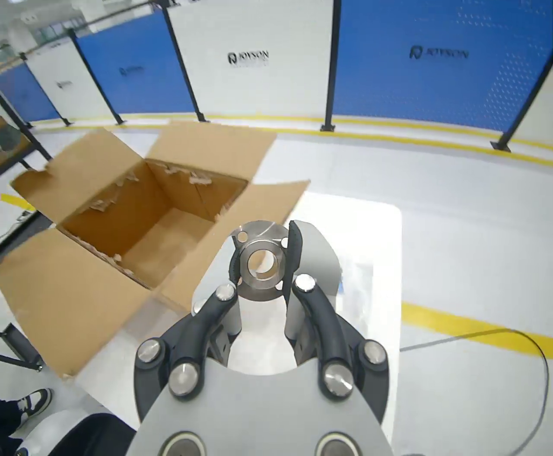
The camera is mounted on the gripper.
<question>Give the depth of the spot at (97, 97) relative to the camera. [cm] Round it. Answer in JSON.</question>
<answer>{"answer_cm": 264}</answer>
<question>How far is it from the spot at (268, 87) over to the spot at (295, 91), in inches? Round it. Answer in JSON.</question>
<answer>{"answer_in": 11}</answer>
